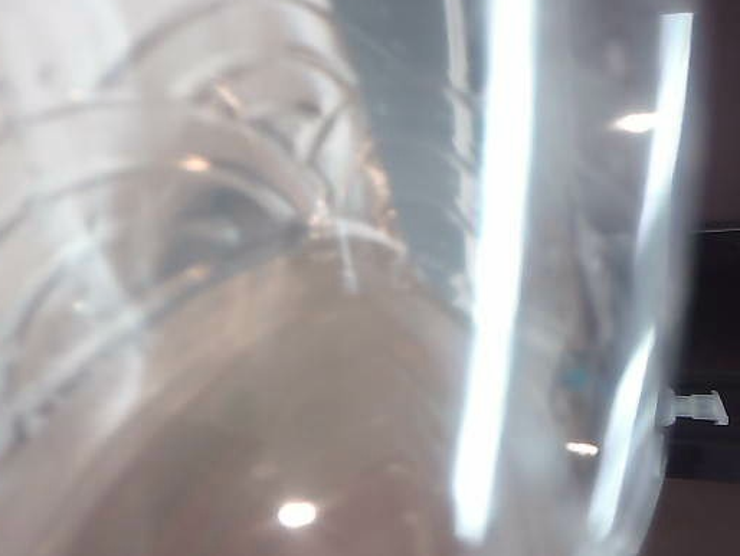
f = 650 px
Quick check: how far is the surface at x=697, y=111 from the surface at x=681, y=441? Use cm. Return JSON. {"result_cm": 26.1}
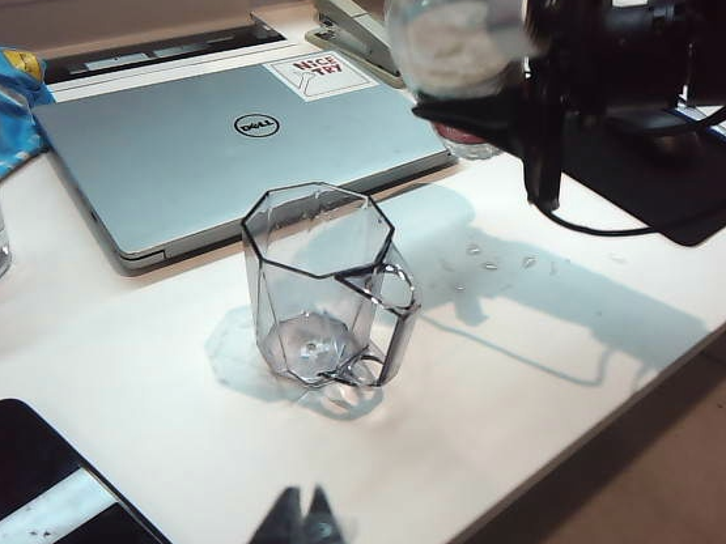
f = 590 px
Quick check: how far is the bottle located at x=450, y=29 from the mug located at x=323, y=284? Use cm. Return JSON. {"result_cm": 14.9}
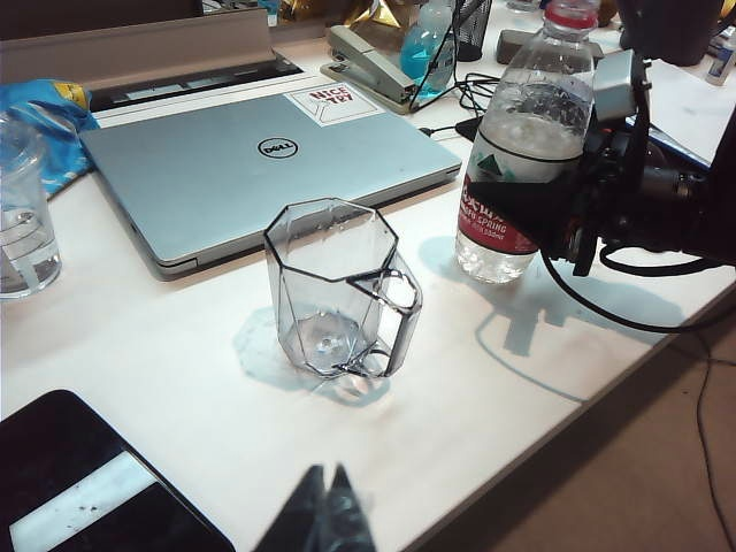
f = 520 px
Quick check: how far is the silver laptop located at x=265, y=150 from the stapler located at x=368, y=63? Use cm. Return JSON. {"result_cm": 23.1}
